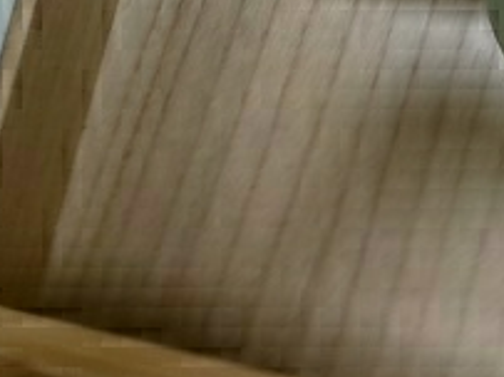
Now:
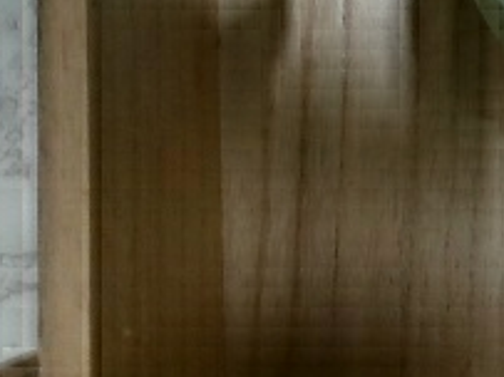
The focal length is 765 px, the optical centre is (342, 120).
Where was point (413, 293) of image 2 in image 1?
[145, 284]
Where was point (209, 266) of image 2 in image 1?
[42, 243]
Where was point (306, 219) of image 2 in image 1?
[103, 231]
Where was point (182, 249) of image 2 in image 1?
[26, 232]
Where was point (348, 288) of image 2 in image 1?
[114, 273]
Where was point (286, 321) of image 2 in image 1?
[77, 281]
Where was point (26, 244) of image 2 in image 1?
out of view
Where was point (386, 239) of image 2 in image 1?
[140, 252]
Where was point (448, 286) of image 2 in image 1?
[164, 285]
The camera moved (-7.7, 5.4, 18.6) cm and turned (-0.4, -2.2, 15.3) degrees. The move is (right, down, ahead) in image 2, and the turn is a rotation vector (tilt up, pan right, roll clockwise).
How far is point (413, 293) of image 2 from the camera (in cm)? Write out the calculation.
Same point in image 1: (145, 284)
Lens distortion: small
With the camera's turn undone = (145, 284) rotated by (0.4, 2.2, -15.3) degrees = (225, 319)
Parallax in x = 225 − 413 = -188 px
Pixels from centre = 225 − 342 = -117 px
Depth = (focal length × move right − pixels from centre × move ahead) ÷ parallax = (765 × (-7.7) − (-117) × 18.6) ÷ (-188) = (-5890.5 − (-2176.2)) ÷ (-188) = -3714.3 ÷ (-188) = 19.8 cm
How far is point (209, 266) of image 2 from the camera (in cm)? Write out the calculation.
Same point in image 1: (42, 243)
Lens distortion: small
With the camera's turn undone = (42, 243) rotated by (0.4, 2.2, -15.3) degrees = (117, 306)
Parallax in x = 117 − 209 = -92 px
Pixels from centre = 117 − 342 = -225 px
Depth = (focal length × move right − pixels from centre × move ahead) ÷ parallax = (765 × (-7.7) − (-225) × 18.6) ÷ (-92) = (-5890.5 − (-4185)) ÷ (-92) = -1705.5 ÷ (-92) = 18.5 cm
